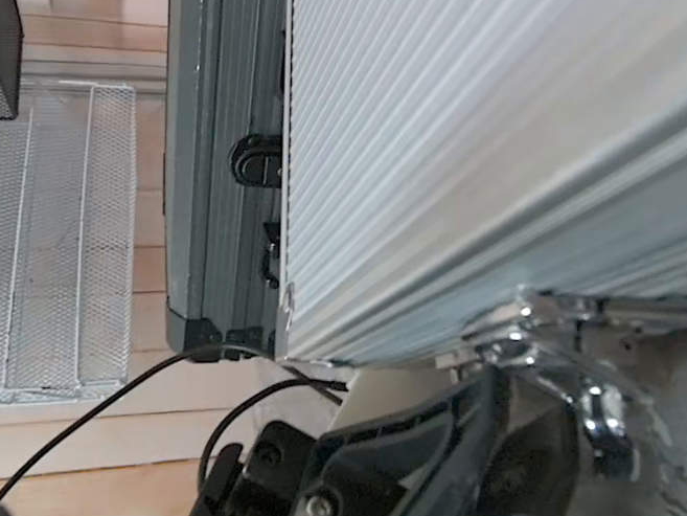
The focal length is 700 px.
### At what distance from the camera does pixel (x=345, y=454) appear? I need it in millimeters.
It's about 182 millimeters away.

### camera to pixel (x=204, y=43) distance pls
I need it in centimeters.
It's about 37.4 centimeters away.

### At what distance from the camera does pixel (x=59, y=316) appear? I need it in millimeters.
I'd estimate 777 millimeters.

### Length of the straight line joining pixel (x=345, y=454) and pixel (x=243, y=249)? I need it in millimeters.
Close to 293 millimeters.

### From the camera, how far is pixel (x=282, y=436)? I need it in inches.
Around 7.9 inches.

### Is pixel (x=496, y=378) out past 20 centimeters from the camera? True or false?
false

